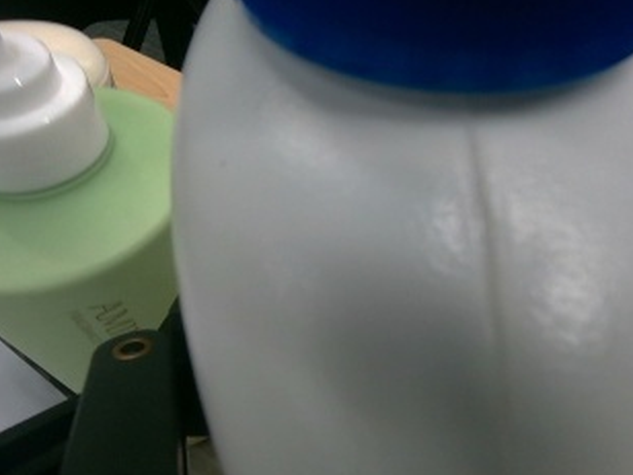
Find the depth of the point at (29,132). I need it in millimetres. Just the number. 108
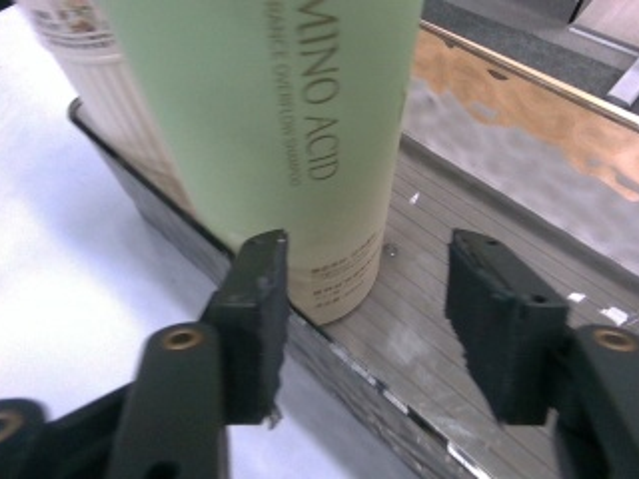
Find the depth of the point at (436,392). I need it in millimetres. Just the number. 193
